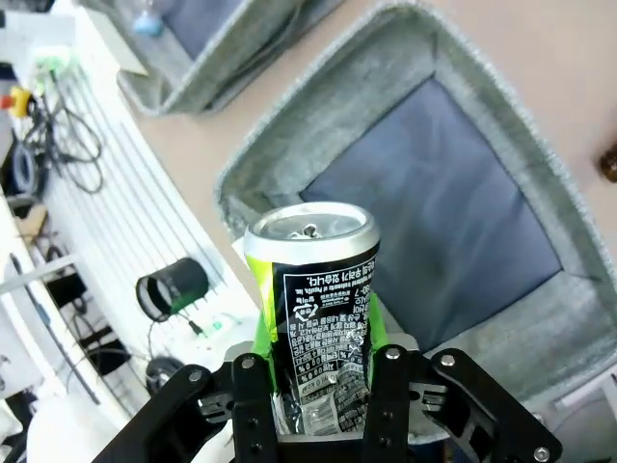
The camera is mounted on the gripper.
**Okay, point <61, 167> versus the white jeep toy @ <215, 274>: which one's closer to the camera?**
I'd need a view that shows the white jeep toy, and this one doesn't.

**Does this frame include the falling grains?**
Nope.

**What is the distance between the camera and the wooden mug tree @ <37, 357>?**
I can't tell, because I don't see any wooden mug tree.

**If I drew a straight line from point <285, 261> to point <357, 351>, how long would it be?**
Approximately 4.3 centimeters.

